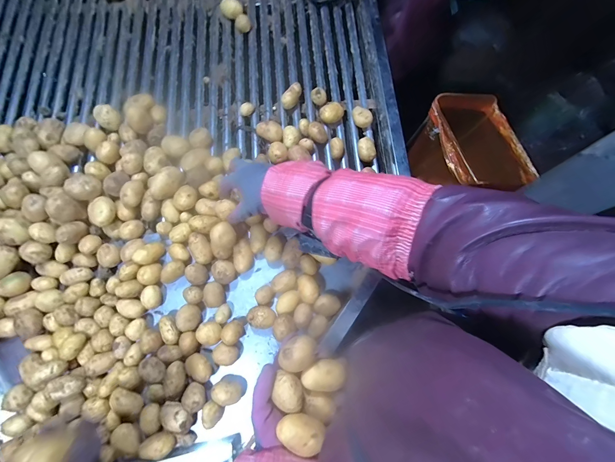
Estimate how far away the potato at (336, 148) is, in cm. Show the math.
Opposite edges: (335, 137), (338, 160)
Real size ≈ 4.8 cm
Size in the image = √((338 − 335)² + (160 − 137)²) = 23 px
Focal length ≈ 270 px
Distance from the camera = focal length × real size ÷ size in the image = 270 × 4.8 ÷ 23 = 56.3 cm
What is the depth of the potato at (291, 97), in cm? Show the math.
Opposite edges: (301, 86), (282, 106)
Real size ≈ 5.9 cm
Size in the image = √((301 − 282)² + (106 − 86)²) = 28 px
Distance from the camera = focal length × real size ÷ size in the image = 270 × 5.9 ÷ 28 = 56.9 cm
